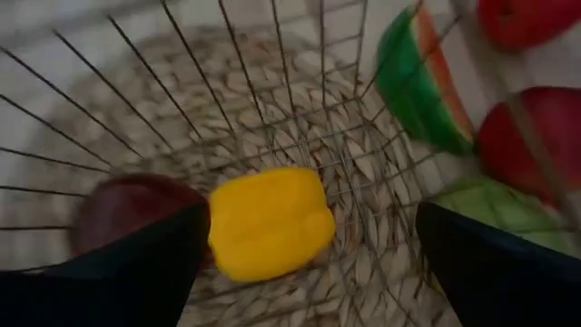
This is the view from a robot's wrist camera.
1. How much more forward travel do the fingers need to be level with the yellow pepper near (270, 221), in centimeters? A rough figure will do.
I'd say 7 cm.
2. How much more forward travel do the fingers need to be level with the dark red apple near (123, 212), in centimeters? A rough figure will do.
I'd say 7 cm.
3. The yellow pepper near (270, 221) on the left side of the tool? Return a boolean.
true
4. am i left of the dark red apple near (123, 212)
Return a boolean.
false
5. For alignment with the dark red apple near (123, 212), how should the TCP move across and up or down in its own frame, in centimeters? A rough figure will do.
Shift 12 cm to the left and 4 cm down.
